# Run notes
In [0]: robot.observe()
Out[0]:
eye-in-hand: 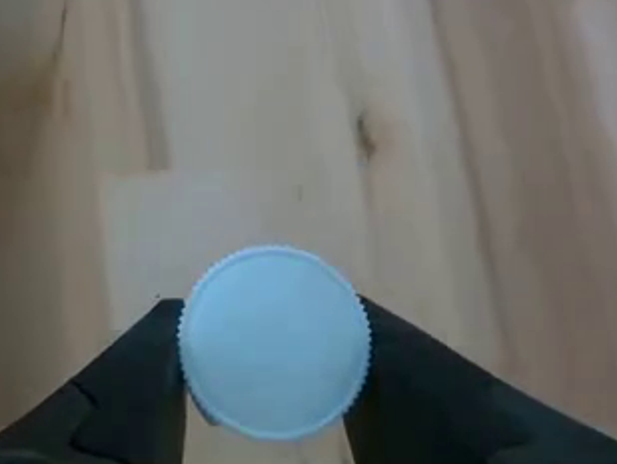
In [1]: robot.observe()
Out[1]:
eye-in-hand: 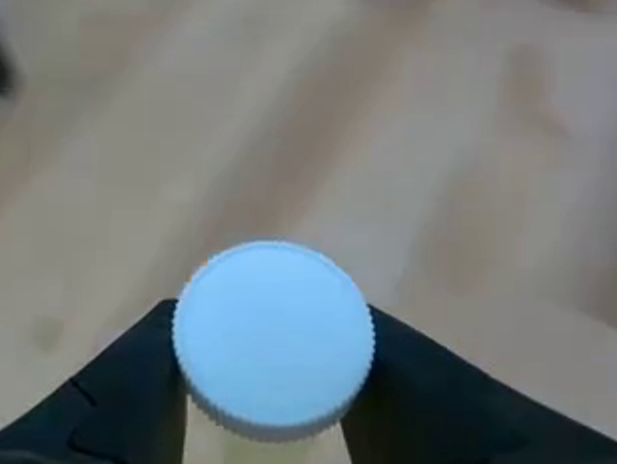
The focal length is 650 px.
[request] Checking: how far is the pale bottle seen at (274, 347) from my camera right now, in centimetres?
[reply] 8.4
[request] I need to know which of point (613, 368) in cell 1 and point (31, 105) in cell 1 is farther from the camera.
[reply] point (31, 105) in cell 1
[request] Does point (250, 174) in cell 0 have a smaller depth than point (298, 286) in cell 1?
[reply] no
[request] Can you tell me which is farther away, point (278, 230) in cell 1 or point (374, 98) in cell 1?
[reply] point (374, 98) in cell 1
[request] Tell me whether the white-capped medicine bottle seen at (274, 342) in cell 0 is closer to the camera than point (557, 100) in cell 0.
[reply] yes
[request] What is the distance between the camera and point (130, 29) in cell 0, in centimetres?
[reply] 17.8
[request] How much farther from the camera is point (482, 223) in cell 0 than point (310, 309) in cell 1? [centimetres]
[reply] 8.3
